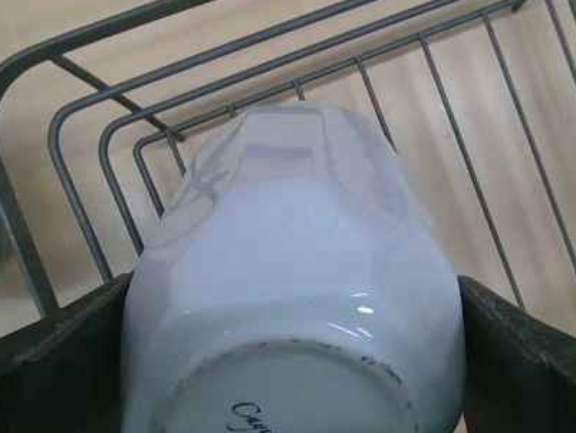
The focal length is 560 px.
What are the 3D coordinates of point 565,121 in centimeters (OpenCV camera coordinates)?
(13.8, -4.7, 27.1)

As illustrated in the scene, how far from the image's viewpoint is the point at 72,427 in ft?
0.342

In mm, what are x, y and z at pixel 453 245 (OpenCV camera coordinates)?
(82, 14, 274)

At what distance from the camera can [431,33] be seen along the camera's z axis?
0.268m

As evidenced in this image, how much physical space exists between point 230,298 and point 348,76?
0.194 meters

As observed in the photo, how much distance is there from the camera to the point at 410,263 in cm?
10.9

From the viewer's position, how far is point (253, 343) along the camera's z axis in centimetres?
9.3

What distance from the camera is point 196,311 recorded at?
0.098 metres

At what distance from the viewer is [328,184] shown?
115 millimetres

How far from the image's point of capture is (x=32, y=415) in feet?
0.297

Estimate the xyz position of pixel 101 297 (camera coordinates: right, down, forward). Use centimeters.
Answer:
(-4.1, 1.8, 12.7)

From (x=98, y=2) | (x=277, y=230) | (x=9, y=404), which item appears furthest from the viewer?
(x=98, y=2)

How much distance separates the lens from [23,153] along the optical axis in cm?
27.0

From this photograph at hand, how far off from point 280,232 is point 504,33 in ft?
0.710

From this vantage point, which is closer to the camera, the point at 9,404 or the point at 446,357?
the point at 9,404

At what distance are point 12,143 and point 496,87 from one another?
233 mm

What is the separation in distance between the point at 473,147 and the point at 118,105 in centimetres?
17.2

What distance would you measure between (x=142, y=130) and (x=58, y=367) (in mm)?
185

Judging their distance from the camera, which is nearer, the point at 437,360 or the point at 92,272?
the point at 437,360

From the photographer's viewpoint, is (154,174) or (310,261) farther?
(154,174)

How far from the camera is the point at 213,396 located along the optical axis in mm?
96

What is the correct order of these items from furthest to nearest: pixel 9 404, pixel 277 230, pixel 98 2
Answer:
pixel 98 2 → pixel 277 230 → pixel 9 404

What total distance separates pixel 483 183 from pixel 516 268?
46 millimetres
